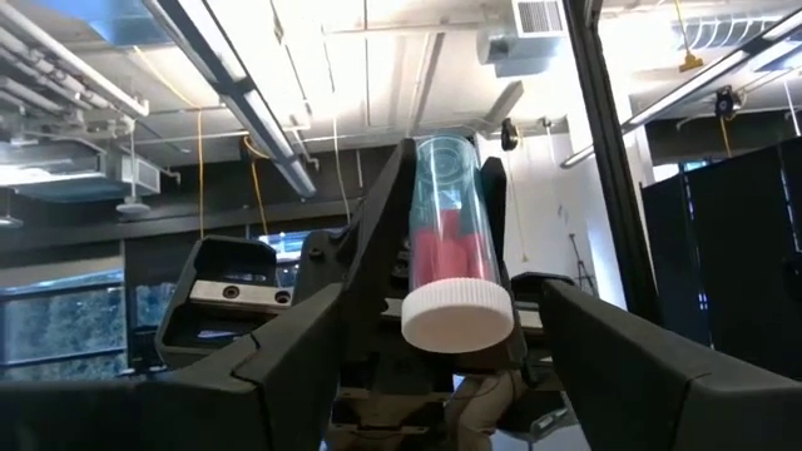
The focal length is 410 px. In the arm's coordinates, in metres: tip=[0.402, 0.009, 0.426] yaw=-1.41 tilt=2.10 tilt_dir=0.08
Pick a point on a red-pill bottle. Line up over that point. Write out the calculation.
Red-pill bottle: pixel (454, 256)
Spot straight below the gripper: (442, 300)
Offset right in the image ≈ 0.003 m
Offset up in the image ≈ -0.012 m, after correcting for the viewing angle (in raw pixels, the point is above the landing spot)
Image right, in the arm's axes = (cos(yaw), sin(yaw)) = (cos(-1.41), sin(-1.41)) = (0.160, -0.987)
Image up, in the arm's axes = (-sin(yaw), cos(yaw)) = (0.987, 0.160)
Move = offset right × image right + offset up × image up = 0.003 × (0.160, -0.987) + (-0.012) × (0.987, 0.160) = (-0.011, -0.005) m
New position = tip + move = (0.402, 0.009) + (-0.011, -0.005) = (0.391, 0.004) m
Distance to move = √((-0.011)² + (-0.005)²) = 0.012 m
Already lined up (within 0.02 m)? 0.012 < 0.02, so yes
